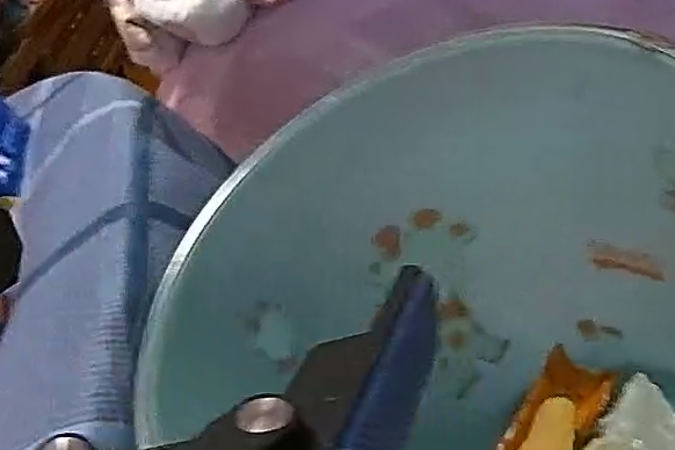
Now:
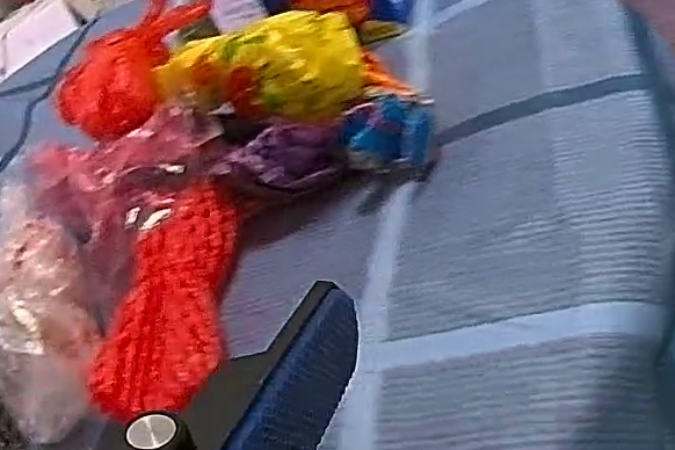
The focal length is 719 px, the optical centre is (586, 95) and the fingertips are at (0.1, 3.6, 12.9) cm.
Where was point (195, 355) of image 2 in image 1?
out of view
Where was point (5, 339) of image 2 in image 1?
out of view
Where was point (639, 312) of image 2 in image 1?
[99, 431]
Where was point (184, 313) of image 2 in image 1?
out of view
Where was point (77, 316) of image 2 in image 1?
out of view
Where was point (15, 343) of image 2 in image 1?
out of view
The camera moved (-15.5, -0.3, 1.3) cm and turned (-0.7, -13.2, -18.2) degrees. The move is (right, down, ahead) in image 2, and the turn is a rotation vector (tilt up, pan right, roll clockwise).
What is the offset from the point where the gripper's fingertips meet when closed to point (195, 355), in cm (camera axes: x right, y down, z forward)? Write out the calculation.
In image 1: out of view, so can't triangulate
Depth by eye ~ 18.1 cm
Right of the camera ~ -11.7 cm
Down from the camera ~ 7.8 cm
Offset = (right, down, depth) - fingertips = (-11.7, 7.8, 18.1) - (0.1, 3.6, 12.9) = (-11.8, 4.2, 5.2) cm
Would closing now pinch that exact spot? no
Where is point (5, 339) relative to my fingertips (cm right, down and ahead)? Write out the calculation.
In image 1: out of view, so can't triangulate
Depth by eye ~ 15.6 cm
Right of the camera ~ -17.8 cm
Down from the camera ~ 7.5 cm
Offset = (right, down, depth) - fingertips = (-17.8, 7.5, 15.6) - (0.1, 3.6, 12.9) = (-17.9, 3.9, 2.7) cm
Would closing now pinch that exact spot? no
